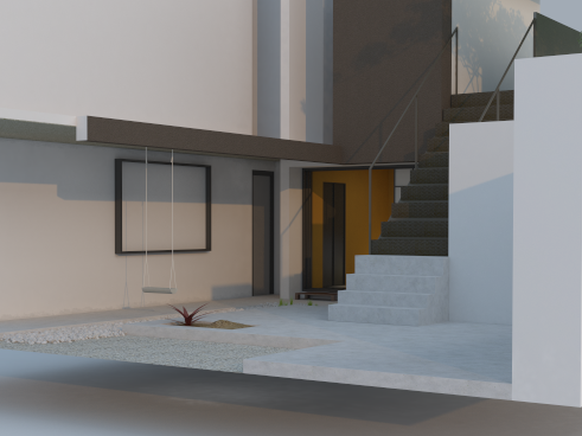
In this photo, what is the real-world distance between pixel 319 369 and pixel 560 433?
101 inches

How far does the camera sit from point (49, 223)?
43.2 feet

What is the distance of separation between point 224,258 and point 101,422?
6533 millimetres

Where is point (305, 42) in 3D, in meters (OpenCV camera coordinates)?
(0.22, -2.76, 16.50)

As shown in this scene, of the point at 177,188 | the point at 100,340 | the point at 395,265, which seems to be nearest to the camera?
the point at 100,340

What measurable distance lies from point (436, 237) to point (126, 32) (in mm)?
5187

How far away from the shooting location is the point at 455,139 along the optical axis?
1188 centimetres

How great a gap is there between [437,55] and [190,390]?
5.88m

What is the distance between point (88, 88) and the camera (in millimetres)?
13740

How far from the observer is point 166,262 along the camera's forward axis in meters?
15.0

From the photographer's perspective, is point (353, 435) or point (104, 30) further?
point (104, 30)

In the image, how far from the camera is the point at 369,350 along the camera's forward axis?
9151 mm

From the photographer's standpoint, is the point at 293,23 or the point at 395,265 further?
the point at 293,23

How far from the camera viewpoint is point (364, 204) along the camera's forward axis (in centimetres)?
1803

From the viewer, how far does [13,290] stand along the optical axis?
12.7m

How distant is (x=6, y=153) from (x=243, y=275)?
502cm

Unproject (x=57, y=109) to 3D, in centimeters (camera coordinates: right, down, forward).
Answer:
(-295, -137, 1329)

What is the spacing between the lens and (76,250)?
44.4ft

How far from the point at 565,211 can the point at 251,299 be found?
9510mm

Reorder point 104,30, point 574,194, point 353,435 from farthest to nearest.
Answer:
point 104,30, point 353,435, point 574,194

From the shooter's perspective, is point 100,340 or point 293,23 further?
point 293,23

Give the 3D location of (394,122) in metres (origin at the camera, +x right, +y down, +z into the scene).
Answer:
(1.45, -1.34, 14.74)

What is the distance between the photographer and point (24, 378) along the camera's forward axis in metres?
12.5
